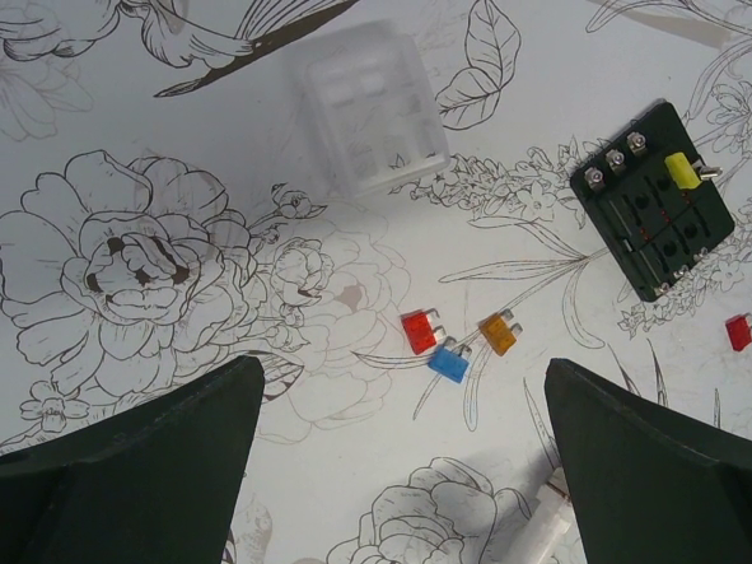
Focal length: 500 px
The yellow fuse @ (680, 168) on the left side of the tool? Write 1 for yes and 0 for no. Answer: 0
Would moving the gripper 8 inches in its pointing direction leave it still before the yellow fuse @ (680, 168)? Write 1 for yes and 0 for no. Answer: 0
